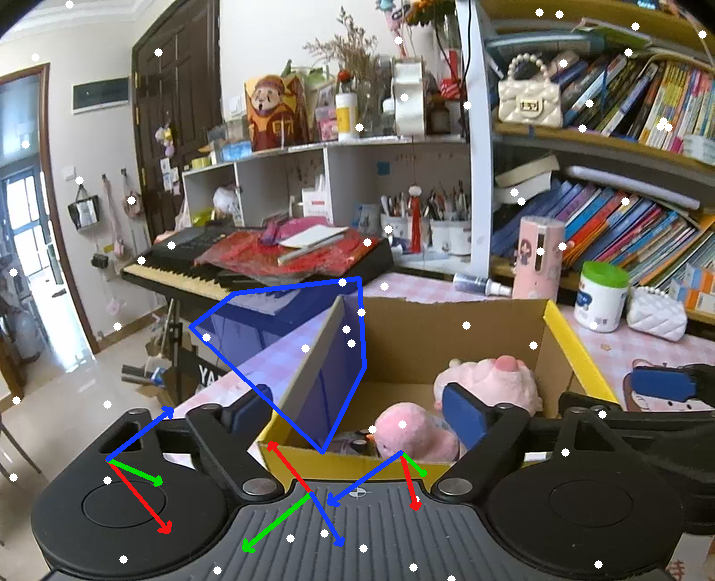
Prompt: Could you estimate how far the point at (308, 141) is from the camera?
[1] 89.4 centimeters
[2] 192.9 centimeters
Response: 1

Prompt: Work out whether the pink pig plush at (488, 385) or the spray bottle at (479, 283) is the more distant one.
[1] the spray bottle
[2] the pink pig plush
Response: 1

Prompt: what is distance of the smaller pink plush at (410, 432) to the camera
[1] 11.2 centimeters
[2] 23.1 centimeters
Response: 2

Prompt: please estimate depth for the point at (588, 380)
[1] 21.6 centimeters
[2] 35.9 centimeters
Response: 1

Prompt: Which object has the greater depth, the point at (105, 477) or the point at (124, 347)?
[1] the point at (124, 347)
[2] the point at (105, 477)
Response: 1

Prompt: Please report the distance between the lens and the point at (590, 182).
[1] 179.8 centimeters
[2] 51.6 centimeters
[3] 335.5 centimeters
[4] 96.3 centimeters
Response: 2

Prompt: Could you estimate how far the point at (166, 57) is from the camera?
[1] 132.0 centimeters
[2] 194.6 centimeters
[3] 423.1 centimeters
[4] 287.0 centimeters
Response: 1

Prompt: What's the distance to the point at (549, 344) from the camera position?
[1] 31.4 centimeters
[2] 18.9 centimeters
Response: 1

